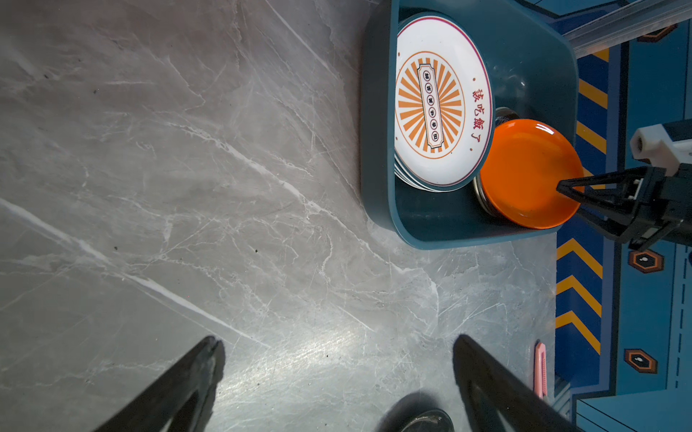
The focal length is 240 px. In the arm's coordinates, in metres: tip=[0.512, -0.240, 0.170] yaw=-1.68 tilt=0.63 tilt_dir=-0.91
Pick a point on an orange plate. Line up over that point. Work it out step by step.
Orange plate: at (532, 156)
Going straight down, the gripper lands at: (259, 264)
Error right in the image ~ 0.380 m
Error up in the image ~ 0.115 m
Image right, in the arm's axes = (cos(yaw), sin(yaw)) = (cos(-1.68), sin(-1.68)) = (-0.109, -0.994)
Image up, in the arm's axes = (-sin(yaw), cos(yaw)) = (0.994, -0.109)
Move = error right * image right + error up * image up = 0.380 * (-0.109, -0.994) + 0.115 * (0.994, -0.109) = (0.073, -0.390) m
Target = tip + move = (0.512, -0.240) + (0.073, -0.390) = (0.585, -0.630) m
Length of the move = sqrt(0.073**2 + (-0.390)**2) = 0.397 m
Lined up before the move (within 0.02 m)? 0.397 >= 0.02, so no
